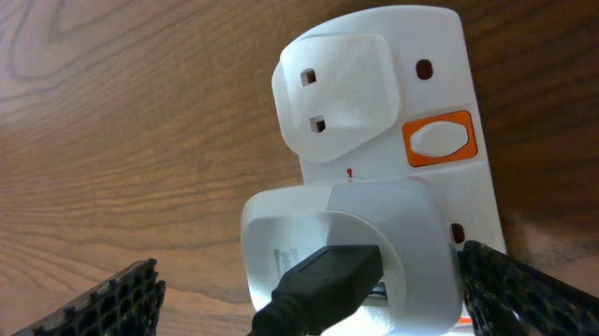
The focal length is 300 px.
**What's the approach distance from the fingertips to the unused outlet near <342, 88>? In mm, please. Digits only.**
36

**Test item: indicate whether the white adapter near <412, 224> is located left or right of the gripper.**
right

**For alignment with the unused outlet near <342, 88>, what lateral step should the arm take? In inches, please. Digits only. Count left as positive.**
-0.6

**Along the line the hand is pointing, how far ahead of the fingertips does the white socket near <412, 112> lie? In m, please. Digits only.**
0.026

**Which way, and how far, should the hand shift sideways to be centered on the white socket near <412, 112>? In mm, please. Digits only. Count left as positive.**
-38

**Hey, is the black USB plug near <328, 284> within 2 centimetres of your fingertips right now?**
no

